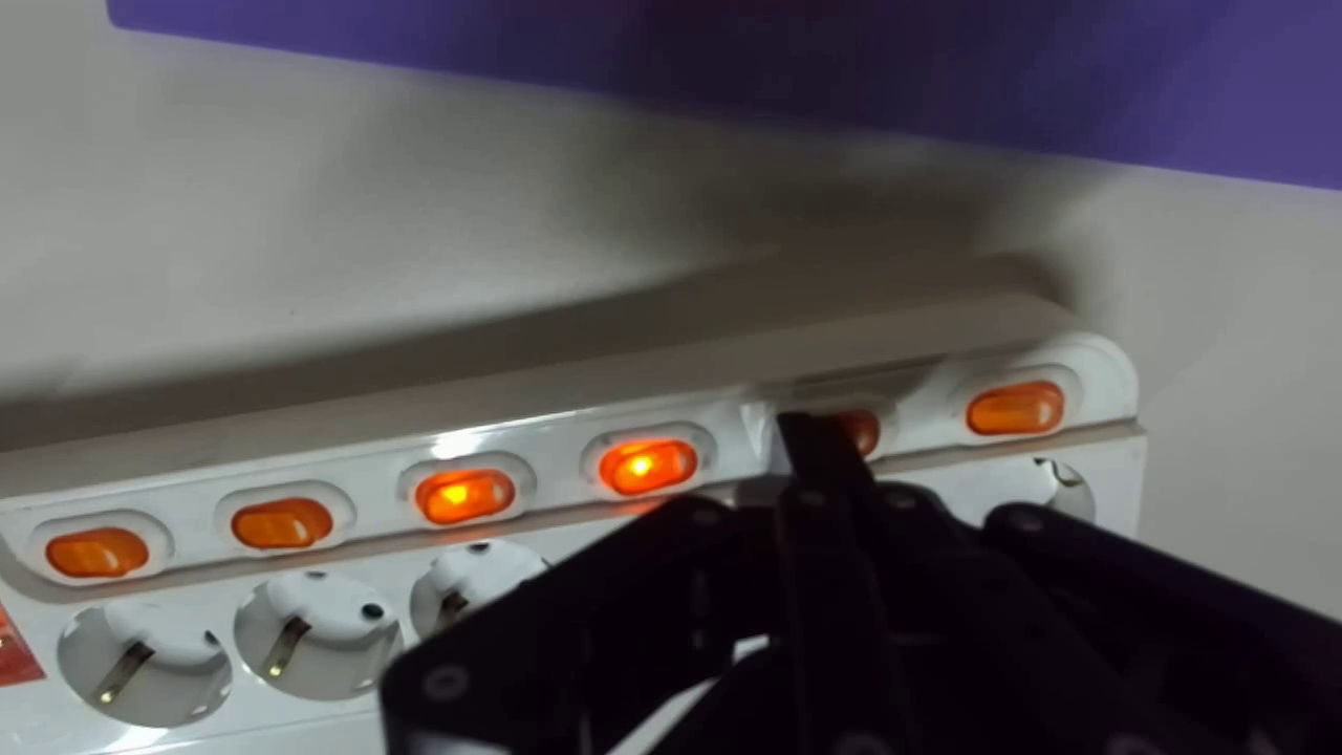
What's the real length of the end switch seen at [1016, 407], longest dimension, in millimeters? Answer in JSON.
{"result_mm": 23}
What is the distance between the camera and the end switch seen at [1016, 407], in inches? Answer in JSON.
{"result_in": 6.9}
